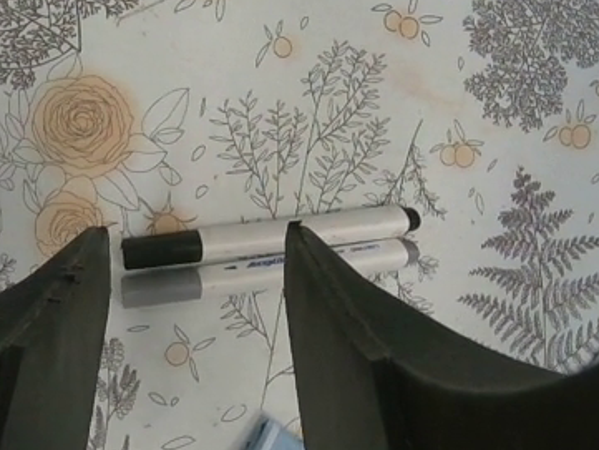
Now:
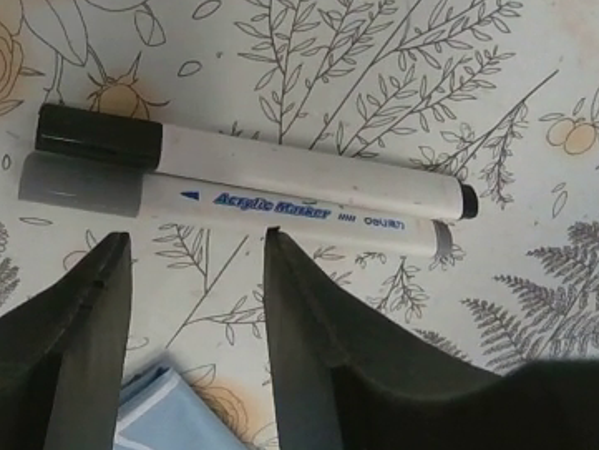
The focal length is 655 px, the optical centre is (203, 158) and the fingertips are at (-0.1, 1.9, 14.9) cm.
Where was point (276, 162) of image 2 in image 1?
[277, 229]
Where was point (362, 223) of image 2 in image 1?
[350, 252]
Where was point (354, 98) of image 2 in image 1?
[307, 177]
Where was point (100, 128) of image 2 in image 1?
[160, 244]
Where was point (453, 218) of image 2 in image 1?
[407, 230]
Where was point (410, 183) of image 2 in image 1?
[367, 215]
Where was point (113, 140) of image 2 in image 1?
[171, 247]
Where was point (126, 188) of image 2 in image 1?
[189, 279]
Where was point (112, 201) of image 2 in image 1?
[183, 293]
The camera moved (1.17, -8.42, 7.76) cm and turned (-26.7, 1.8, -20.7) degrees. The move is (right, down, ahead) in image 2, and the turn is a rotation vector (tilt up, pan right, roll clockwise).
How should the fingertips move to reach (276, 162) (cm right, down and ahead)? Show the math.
Match in image 1: (277, 229)
Lens distortion: small
Corrected for the turn = (277, 229) rotated by (26.7, -1.8, 20.7) degrees = (286, -60)
Shift in y = -60 - 162 = -222 px
Pixels from centre = -60 - 158 = -218 px
Depth = (focal length · move down - pixels from centre · move ahead) / shift = (655 · (-8.42) - (-218) · 7.76) / (-222) = (-5515.1 - (-1691.68)) / (-222) = -3823.42 / (-222) = 17.2 cm
Right of the camera = (x - centre x) · depth / focal length = (276 - 203) · 17.2 / 655 = 1.9 cm
Down from the camera = (y - centre y) · depth / focal length = (162 - 158) · 17.2 / 655 = 0.1 cm
Offset = (right, down, depth) - fingertips = (1.9, 0.1, 17.2) - (-0.1, 1.9, 14.9) = (2.0, -1.8, 2.3) cm
Between the fingers? no
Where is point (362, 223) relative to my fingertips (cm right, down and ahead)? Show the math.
Match in image 1: (350, 252)
Lens distortion: small
Corrected for the turn = (350, 252) rotated by (26.7, -1.8, 20.7) degrees = (345, -9)
Shift in y = -9 - 223 = -232 px
Pixels from centre = -9 - 158 = -167 px
Depth = (focal length · move down - pixels from centre · move ahead) / shift = (655 · (-8.42) - (-167) · 7.76) / (-232) = (-5515.1 - (-1295.92)) / (-232) = -4219.18 / (-232) = 18.2 cm
Right of the camera = (x - centre x) · depth / focal length = (362 - 203) · 18.2 / 655 = 4.4 cm
Down from the camera = (y - centre y) · depth / focal length = (223 - 158) · 18.2 / 655 = 1.8 cm
Offset = (right, down, depth) - fingertips = (4.4, 1.8, 18.2) - (-0.1, 1.9, 14.9) = (4.5, -0.1, 3.3) cm
Between the fingers? no
